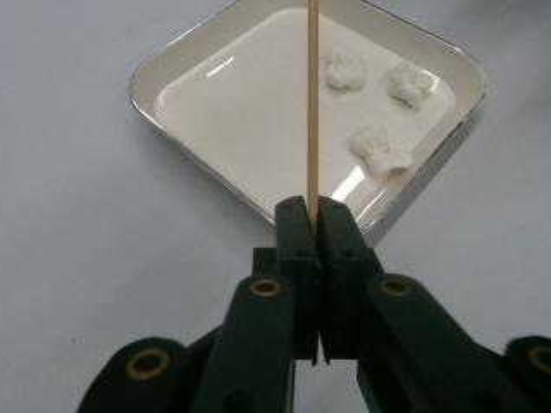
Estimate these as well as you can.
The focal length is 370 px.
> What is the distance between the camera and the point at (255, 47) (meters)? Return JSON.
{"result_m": 0.230}
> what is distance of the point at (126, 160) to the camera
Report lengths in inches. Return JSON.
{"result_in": 7.5}
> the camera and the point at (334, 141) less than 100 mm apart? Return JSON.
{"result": false}
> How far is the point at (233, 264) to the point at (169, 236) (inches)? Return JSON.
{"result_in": 1.3}
